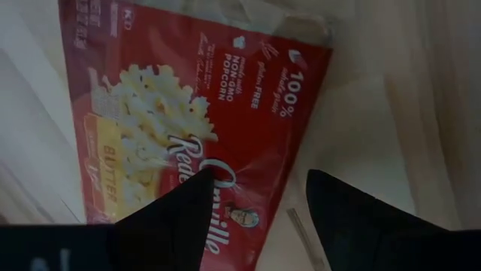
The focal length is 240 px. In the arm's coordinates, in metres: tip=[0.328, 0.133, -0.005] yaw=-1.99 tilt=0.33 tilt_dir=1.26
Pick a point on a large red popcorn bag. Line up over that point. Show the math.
Large red popcorn bag: pixel (188, 113)
Going straight down, the gripper lands at: (264, 180)
Error right in the picture ~ -0.029 m
Error up in the picture ~ 0.032 m
Picture right, in the arm's axes = (cos(yaw), sin(yaw)) = (cos(-1.99), sin(-1.99)) = (-0.407, -0.913)
Picture up, in the arm's axes = (-sin(yaw), cos(yaw)) = (0.913, -0.407)
Move = error right * picture right + error up * picture up = -0.029 * (-0.407, -0.913) + 0.032 * (0.913, -0.407) = (0.041, 0.013) m
New position = tip + move = (0.328, 0.133) + (0.041, 0.013) = (0.369, 0.146) m
Distance to move = sqrt(0.041**2 + 0.013**2) = 0.043 m
Already lined up (within 0.02 m)? 0.043 >= 0.02, so no
